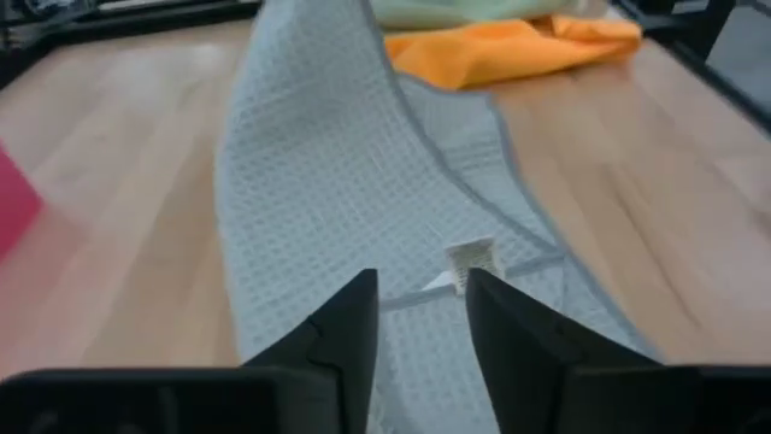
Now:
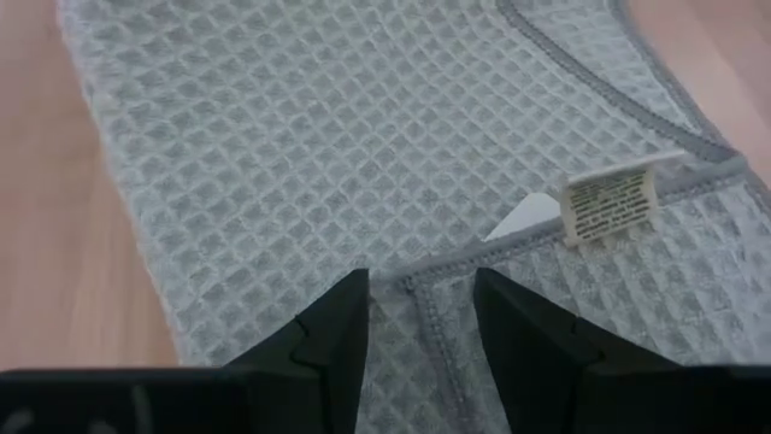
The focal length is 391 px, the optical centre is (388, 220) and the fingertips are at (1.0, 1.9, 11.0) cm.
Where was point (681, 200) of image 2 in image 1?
[526, 274]
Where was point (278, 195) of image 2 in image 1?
[302, 263]
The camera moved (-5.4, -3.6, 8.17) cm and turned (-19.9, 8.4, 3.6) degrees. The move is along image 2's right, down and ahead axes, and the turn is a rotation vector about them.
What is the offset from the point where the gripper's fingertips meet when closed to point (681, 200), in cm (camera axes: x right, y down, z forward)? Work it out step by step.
Match in image 1: (526, 274)
Lens distortion: small
Without the rotation = (526, 274) rotated by (19.9, -8.4, -3.6) degrees = (464, 130)
Disparity in x = 464 - 681 = -217 px
Pixels from centre = 464 - 388 = 76 px
Depth = (focal length * move right - pixels from centre * move ahead) / disparity = (391 * (-5.4) - 76 * 8.17) / (-217) = (-2111.4 - 620.92) / (-217) = -2732.32 / (-217) = 12.6 cm
Right of the camera: about 9.6 cm
Down from the camera: about -0.7 cm
From the fingertips = (right, down, depth) - fingertips = (9.6, -0.7, 12.6) - (1.0, 1.9, 11.0) = (8.6, -2.6, 1.6) cm
Between the fingers? no
